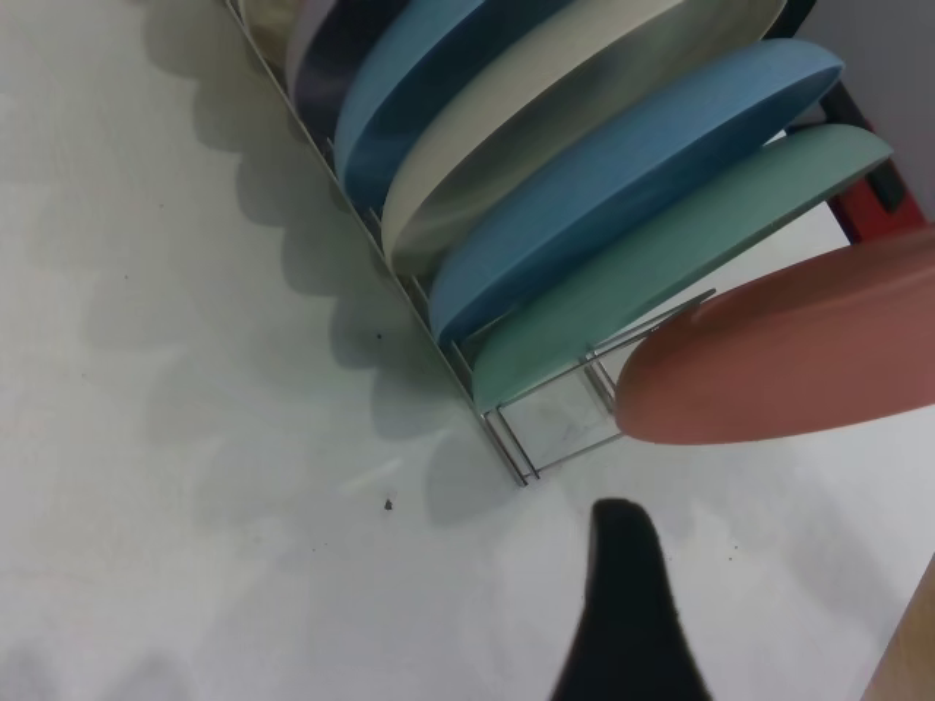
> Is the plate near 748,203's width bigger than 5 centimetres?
no
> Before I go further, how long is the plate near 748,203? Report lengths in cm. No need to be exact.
16 centimetres
